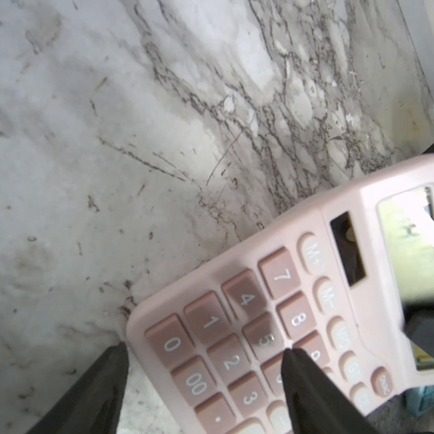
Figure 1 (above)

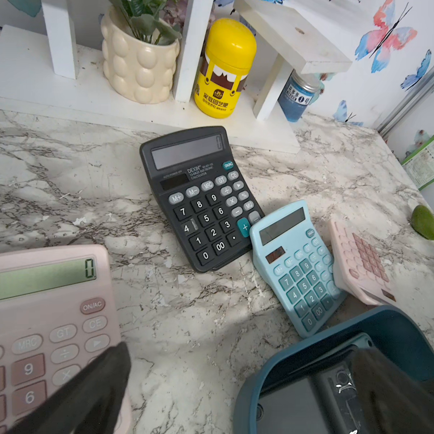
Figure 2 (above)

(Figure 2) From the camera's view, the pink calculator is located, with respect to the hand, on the left.
